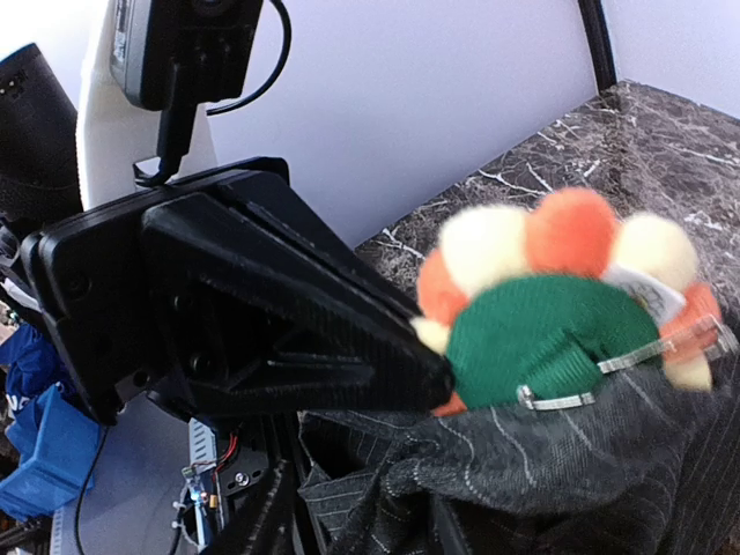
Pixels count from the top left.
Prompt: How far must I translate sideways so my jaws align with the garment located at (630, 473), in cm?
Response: 4.9 right

